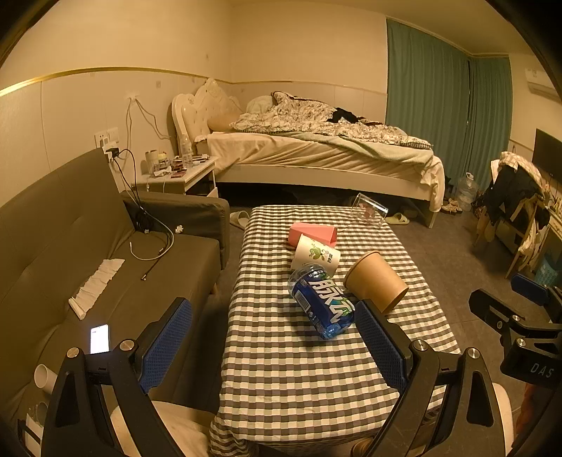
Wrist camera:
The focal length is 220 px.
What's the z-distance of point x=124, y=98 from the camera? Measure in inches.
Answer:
The z-distance from the camera to point x=124, y=98 is 31.1in.
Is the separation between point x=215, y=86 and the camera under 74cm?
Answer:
nope
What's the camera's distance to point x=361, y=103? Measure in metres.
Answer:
The distance from the camera to point x=361, y=103 is 2.270m.
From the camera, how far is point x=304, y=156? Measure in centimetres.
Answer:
Point x=304, y=156 appears at a camera distance of 140.5cm.
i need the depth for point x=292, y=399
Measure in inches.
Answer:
Measured from the camera, point x=292, y=399 is 8.7in away.
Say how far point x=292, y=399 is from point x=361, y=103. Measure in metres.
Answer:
A straight line from point x=292, y=399 to point x=361, y=103 would be 3.101m long.
